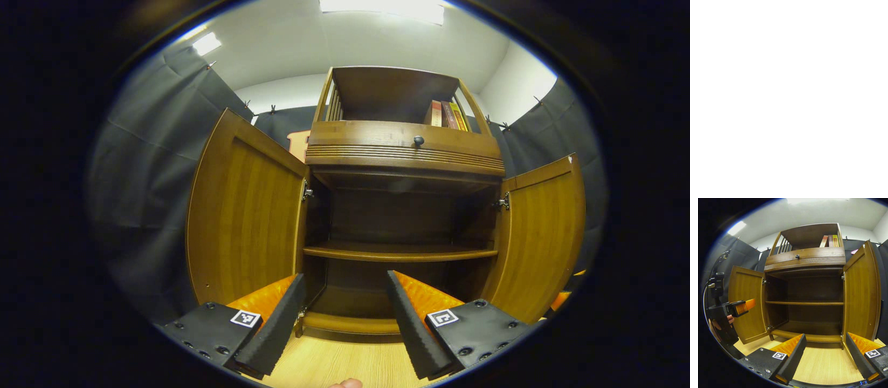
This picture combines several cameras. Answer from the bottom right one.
What's the straight distance from the surface at (808, 240) over to the surface at (806, 330) in mm? Number only.
1118
Please verify whether the lens is less than 1000mm from the surface at (828, 240).
Yes.
Is the surface at (808, 240) nearer the camera than the surface at (806, 330) is?
No.
Judging from the image, how far is the surface at (777, 286) from the surface at (785, 239) in mm? Number only.
644
